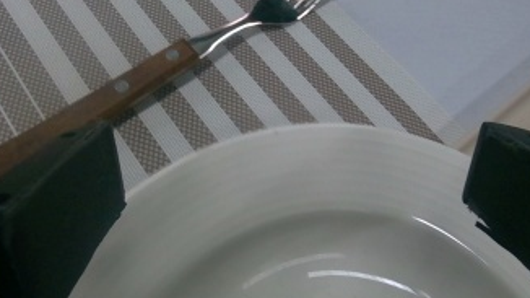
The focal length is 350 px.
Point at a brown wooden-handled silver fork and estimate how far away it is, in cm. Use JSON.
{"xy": [291, 0], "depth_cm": 19.3}
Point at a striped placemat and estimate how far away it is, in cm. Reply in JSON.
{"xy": [34, 35], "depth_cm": 17.4}
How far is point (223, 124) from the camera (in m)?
0.166
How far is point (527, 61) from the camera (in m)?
0.198
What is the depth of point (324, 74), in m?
0.182
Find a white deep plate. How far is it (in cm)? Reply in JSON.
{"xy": [296, 251], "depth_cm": 13.0}
